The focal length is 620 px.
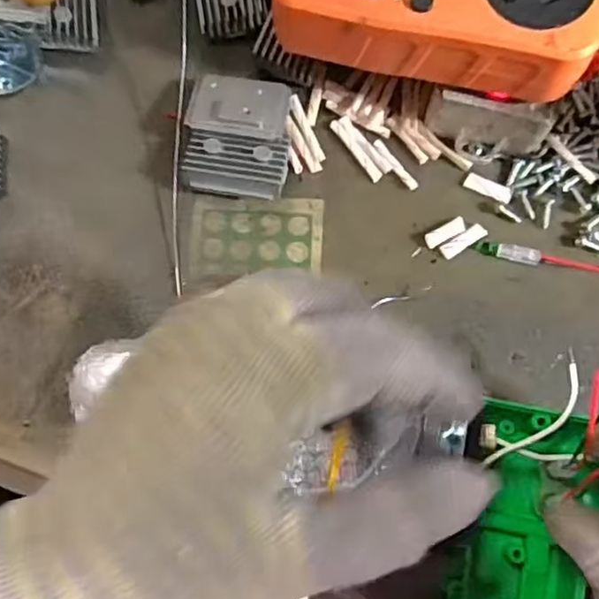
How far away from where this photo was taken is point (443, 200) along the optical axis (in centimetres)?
29.9

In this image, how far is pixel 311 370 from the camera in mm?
148

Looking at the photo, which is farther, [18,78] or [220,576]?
[18,78]

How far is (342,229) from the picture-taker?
0.971ft

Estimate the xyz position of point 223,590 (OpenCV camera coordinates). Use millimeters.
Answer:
(-18, 70, 144)

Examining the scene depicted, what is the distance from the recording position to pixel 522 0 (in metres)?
0.248

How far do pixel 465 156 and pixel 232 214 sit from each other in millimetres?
112

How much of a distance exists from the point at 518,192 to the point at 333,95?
0.099 meters

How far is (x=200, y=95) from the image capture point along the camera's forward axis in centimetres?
29.0

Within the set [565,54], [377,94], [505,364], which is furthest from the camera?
[377,94]

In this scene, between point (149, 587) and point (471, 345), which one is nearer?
point (149, 587)

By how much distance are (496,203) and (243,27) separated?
0.149 m

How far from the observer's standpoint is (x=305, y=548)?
0.489 feet

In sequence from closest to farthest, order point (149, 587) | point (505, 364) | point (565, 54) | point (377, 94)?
1. point (149, 587)
2. point (565, 54)
3. point (505, 364)
4. point (377, 94)

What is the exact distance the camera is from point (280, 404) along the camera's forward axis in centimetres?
14.4

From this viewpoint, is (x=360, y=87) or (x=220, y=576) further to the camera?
(x=360, y=87)

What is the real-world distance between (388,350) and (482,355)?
5.33 inches

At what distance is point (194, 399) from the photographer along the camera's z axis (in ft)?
0.467

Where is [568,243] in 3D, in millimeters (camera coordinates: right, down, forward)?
(123, -25, 297)

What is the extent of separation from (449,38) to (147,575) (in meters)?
0.218

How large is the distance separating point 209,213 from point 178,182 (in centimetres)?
2.0

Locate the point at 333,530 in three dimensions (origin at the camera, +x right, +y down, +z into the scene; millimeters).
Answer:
(8, 57, 151)

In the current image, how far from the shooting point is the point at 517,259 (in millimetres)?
290
